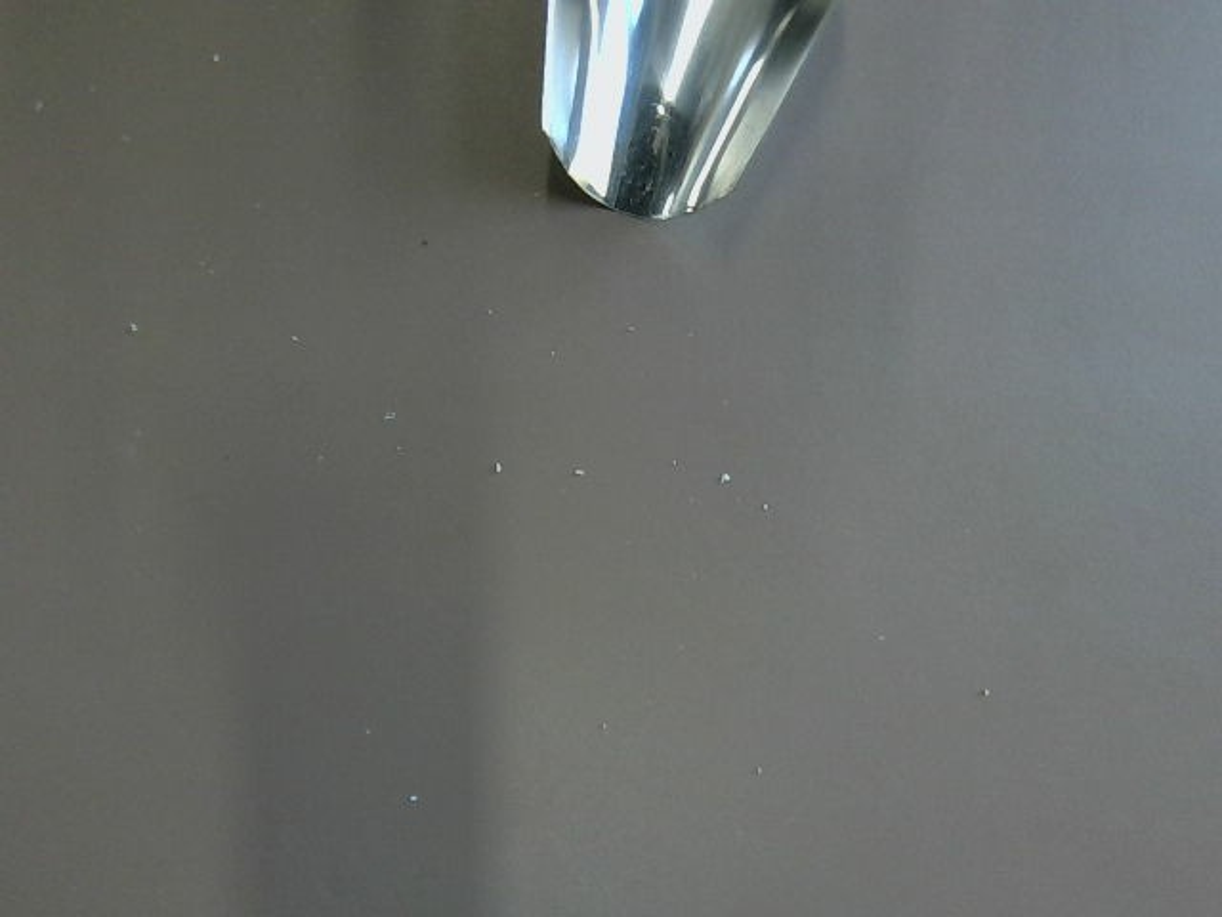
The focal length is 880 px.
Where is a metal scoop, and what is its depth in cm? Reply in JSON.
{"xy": [663, 90], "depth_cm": 29.3}
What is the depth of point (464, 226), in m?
0.313
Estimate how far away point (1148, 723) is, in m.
0.320
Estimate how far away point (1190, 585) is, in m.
0.318
